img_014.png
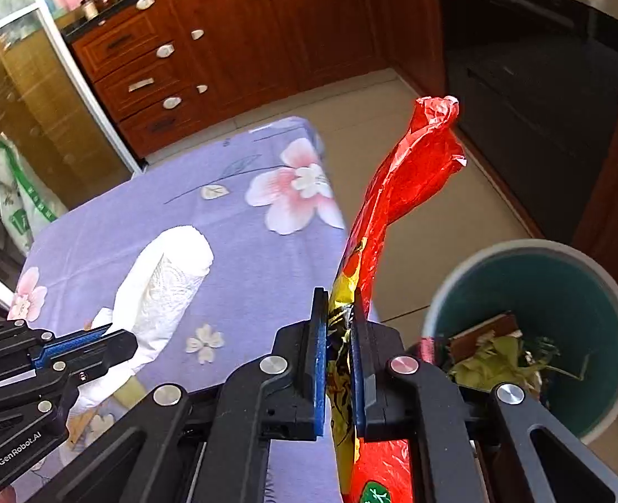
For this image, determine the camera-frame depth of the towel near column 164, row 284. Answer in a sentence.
In this image, the depth of the towel near column 164, row 284 is roughly 16.6 centimeters.
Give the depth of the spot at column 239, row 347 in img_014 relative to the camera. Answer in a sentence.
The spot at column 239, row 347 in img_014 appears at a camera distance of 29.5 centimeters.
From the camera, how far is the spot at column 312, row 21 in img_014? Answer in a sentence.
The spot at column 312, row 21 in img_014 is at a depth of 111.8 centimeters.
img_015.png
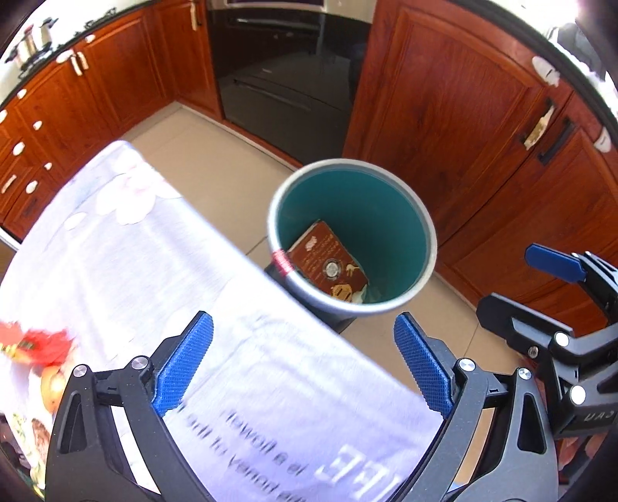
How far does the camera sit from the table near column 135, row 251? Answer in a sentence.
The depth of the table near column 135, row 251 is 21.0 centimeters.
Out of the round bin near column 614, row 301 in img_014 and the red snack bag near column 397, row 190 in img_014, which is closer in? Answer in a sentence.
Looking at the round bin near column 614, row 301 in img_014 and the red snack bag near column 397, row 190 in img_014, what sits nearer the lens is the red snack bag.
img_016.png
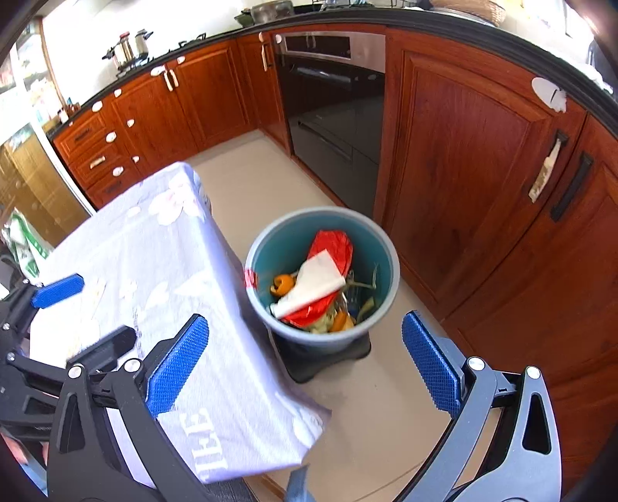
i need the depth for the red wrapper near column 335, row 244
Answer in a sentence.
The depth of the red wrapper near column 335, row 244 is 43.5 centimeters.
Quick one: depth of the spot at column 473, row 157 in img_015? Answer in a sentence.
The photo places the spot at column 473, row 157 in img_015 at a depth of 35.1 centimeters.
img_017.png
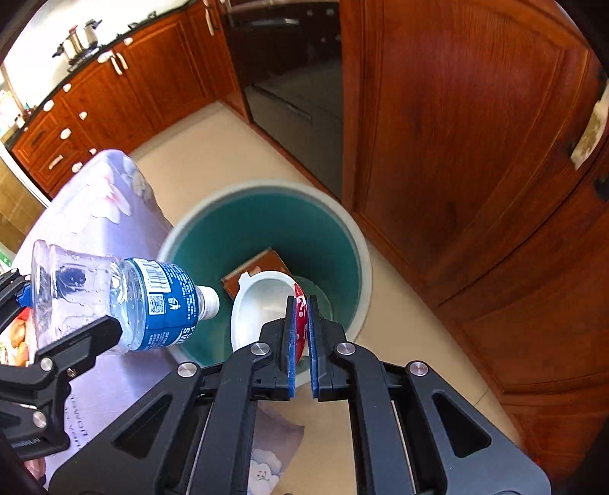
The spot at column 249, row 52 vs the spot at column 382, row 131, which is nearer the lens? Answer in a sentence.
Out of the spot at column 249, row 52 and the spot at column 382, row 131, closest to the camera is the spot at column 382, row 131.
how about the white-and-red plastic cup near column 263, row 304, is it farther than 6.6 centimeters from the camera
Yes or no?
Yes
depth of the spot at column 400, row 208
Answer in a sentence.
The distance between the lens and the spot at column 400, row 208 is 42.5 centimeters.
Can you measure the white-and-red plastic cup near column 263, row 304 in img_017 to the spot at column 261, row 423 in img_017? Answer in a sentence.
A straight line from the white-and-red plastic cup near column 263, row 304 in img_017 to the spot at column 261, row 423 in img_017 would be 29.3 centimeters long.
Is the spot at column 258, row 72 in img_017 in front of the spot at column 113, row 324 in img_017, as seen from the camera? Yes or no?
No
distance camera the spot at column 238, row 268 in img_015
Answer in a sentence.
The distance between the camera and the spot at column 238, row 268 in img_015 comes out to 21.0 centimeters.
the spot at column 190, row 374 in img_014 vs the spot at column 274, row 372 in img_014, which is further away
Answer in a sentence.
Of the spot at column 190, row 374 in img_014 and the spot at column 274, row 372 in img_014, the camera is farther from the spot at column 190, row 374 in img_014.
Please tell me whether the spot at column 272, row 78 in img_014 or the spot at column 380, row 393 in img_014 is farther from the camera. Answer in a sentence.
Of the spot at column 272, row 78 in img_014 and the spot at column 380, row 393 in img_014, the one sitting further away is the spot at column 272, row 78 in img_014.
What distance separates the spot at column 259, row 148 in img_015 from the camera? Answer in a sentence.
Along the camera's viewing axis, the spot at column 259, row 148 in img_015 is 90.5 centimeters out.
